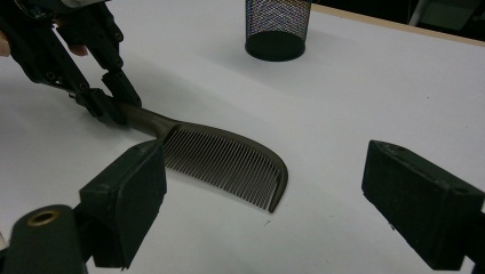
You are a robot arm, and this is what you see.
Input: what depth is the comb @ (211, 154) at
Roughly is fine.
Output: 0.20m.
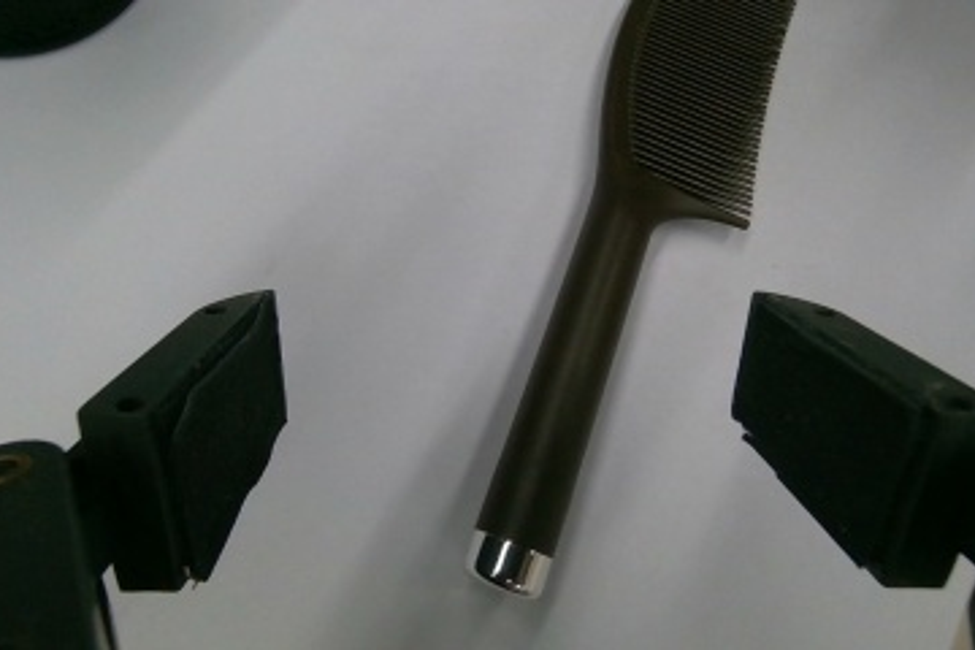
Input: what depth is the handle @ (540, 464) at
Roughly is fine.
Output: 0.13m.
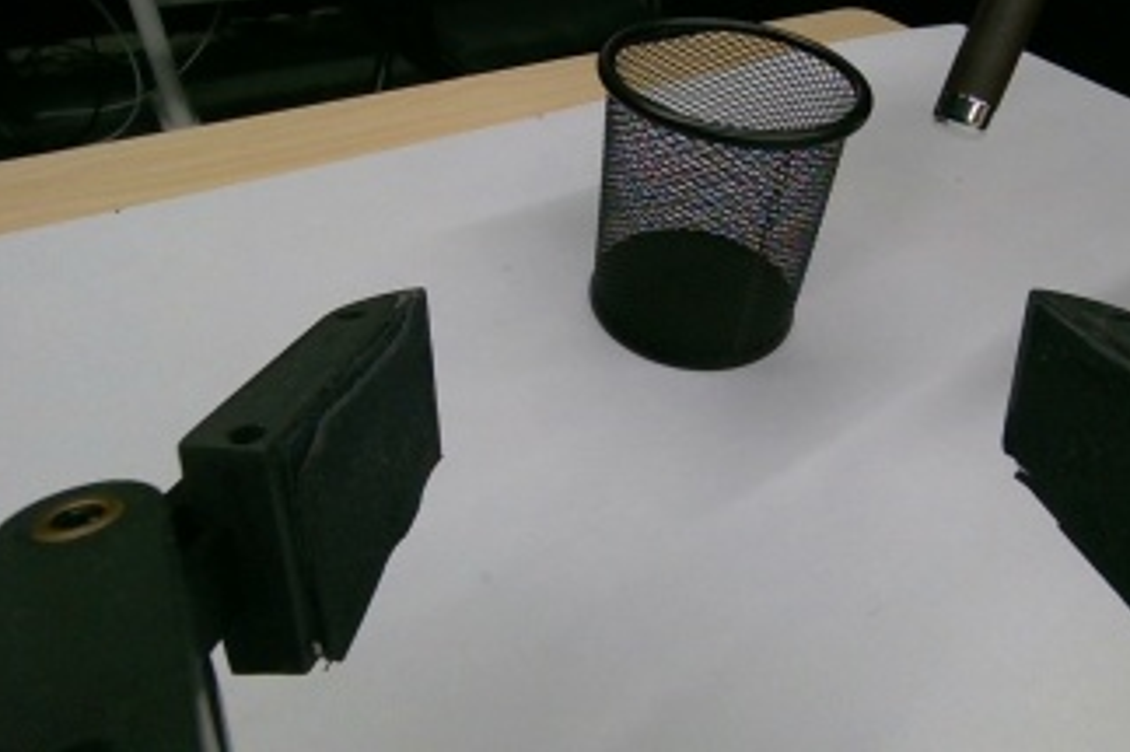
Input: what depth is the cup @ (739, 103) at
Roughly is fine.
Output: 0.29m.
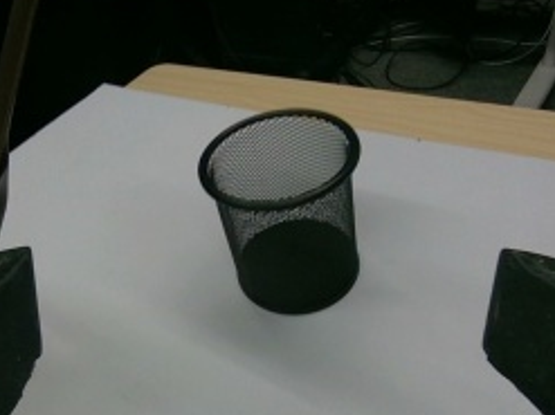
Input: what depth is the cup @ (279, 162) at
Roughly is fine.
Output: 0.31m.
